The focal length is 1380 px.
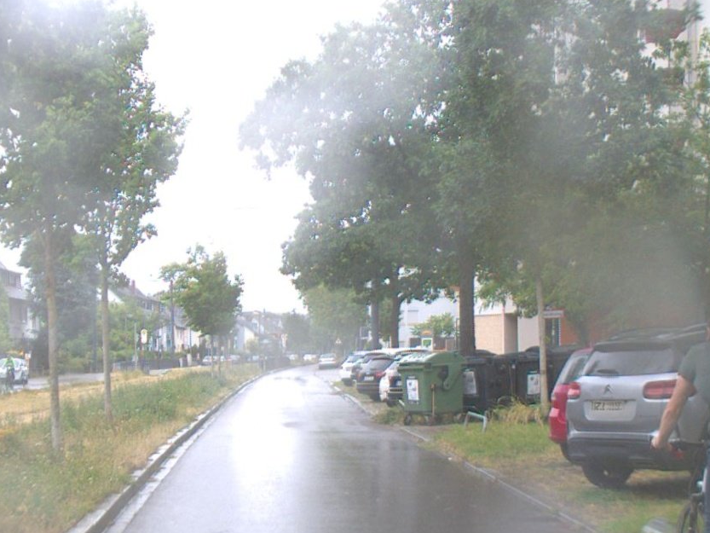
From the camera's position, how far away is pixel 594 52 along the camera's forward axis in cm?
3319

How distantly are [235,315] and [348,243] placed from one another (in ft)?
59.1

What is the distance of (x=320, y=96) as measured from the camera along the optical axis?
28.8m

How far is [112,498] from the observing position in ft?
42.6

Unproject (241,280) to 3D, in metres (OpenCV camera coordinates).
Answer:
(-5.32, 0.65, 64.27)

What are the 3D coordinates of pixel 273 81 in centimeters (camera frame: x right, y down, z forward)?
(-191, -408, 3215)

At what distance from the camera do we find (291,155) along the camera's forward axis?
105ft

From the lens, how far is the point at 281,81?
106 ft

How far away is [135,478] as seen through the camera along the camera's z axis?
14.7 metres

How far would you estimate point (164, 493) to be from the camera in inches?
568

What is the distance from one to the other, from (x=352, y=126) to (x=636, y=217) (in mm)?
7727

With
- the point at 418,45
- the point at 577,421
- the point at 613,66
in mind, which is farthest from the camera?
the point at 613,66

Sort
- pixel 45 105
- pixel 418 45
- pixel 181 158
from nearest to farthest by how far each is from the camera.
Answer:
1. pixel 45 105
2. pixel 181 158
3. pixel 418 45

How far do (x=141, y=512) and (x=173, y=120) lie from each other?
32.8ft

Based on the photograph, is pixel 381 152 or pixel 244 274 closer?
pixel 381 152

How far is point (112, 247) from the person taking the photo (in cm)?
2289

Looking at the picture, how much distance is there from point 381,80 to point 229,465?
1467 cm

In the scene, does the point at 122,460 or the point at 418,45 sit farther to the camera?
the point at 418,45

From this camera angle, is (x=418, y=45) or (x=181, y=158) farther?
(x=418, y=45)

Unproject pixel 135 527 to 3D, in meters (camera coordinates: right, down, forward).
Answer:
(-1.92, 2.17, 11.85)

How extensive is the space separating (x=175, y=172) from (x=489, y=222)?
5.38 m

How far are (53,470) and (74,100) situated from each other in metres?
4.10

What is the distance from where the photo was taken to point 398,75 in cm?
3091
